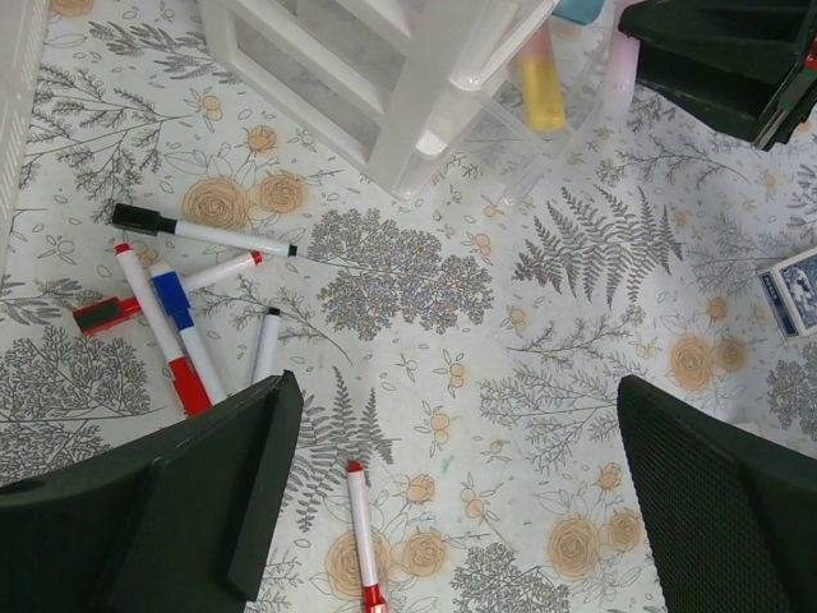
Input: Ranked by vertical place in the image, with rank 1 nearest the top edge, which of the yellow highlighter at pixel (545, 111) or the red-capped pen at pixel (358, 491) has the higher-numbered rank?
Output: the red-capped pen
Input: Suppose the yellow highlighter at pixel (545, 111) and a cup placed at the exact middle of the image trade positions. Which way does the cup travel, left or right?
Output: right
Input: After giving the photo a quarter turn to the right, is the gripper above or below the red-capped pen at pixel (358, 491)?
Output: below
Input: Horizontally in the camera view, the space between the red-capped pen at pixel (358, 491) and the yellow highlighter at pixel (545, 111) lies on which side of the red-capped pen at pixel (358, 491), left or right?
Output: right
